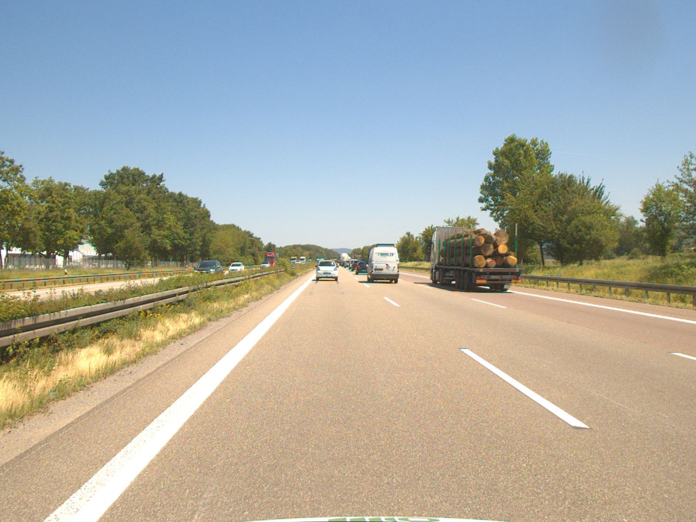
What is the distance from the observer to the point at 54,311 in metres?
10.0

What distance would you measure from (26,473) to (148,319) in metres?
9.26

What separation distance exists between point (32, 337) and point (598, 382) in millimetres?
7495

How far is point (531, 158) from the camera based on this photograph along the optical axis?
69.2 meters

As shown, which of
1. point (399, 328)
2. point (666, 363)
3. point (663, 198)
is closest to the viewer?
point (666, 363)

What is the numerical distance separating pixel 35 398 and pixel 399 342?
24.0 feet

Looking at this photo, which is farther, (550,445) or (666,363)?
(666,363)

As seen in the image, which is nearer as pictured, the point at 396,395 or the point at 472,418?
the point at 472,418

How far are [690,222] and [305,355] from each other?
3067cm

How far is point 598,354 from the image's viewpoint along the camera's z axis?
11984 mm

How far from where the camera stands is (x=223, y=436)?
6121 millimetres

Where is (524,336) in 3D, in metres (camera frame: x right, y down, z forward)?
(3.75, 1.51, 14.91)

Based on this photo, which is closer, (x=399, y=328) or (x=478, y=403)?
(x=478, y=403)

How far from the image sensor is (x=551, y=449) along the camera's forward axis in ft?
19.0

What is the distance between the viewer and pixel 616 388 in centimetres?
876

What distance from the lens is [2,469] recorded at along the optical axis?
5.25 meters

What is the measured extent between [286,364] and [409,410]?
3.46 metres

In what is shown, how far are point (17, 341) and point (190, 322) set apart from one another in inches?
286

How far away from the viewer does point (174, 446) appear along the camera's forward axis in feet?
19.2

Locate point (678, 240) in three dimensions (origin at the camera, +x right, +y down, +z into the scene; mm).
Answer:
(20846, -1249, 44292)

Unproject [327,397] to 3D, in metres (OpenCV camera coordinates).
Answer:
(-0.23, 1.47, 7.95)

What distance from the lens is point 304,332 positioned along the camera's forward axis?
15.1 m

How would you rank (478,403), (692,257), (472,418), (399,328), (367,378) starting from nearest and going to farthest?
(472,418) < (478,403) < (367,378) < (399,328) < (692,257)
